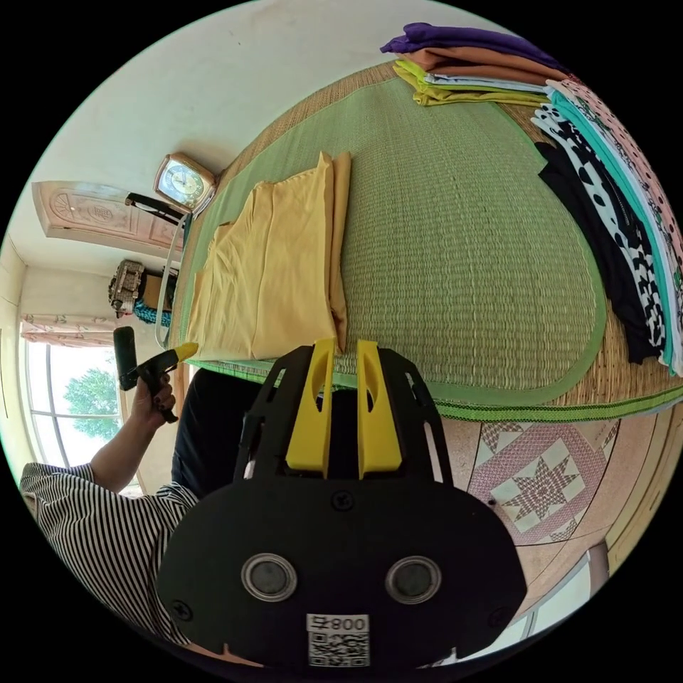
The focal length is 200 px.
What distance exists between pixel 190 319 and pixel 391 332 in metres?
0.703

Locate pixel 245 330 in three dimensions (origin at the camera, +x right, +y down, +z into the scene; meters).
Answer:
(-0.180, -0.031, 0.336)

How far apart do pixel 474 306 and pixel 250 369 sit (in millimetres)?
346

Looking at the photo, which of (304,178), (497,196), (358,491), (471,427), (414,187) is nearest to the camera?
(358,491)

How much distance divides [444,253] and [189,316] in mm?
763

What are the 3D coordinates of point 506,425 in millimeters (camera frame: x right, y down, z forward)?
(549, 266, 518)

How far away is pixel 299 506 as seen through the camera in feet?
0.140

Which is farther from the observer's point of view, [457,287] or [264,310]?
[264,310]

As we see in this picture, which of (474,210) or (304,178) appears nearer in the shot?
(474,210)

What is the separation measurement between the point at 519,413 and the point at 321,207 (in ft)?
1.052

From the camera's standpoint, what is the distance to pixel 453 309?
6.35 inches

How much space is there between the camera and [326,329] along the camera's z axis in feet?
0.707

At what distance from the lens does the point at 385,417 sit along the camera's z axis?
0.074 meters

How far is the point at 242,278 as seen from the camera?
1.210 feet

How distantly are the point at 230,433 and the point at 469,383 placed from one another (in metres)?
0.493

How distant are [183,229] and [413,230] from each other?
1.488 m

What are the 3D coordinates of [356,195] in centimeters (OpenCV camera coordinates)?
(1.6, -21.0, 23.0)

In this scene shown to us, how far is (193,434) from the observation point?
0.382m

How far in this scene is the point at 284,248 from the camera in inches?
11.68

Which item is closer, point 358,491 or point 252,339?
point 358,491

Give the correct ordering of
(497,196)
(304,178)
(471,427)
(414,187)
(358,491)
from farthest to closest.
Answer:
(471,427) → (304,178) → (414,187) → (497,196) → (358,491)

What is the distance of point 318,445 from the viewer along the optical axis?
0.210 ft

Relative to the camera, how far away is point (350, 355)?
0.689ft
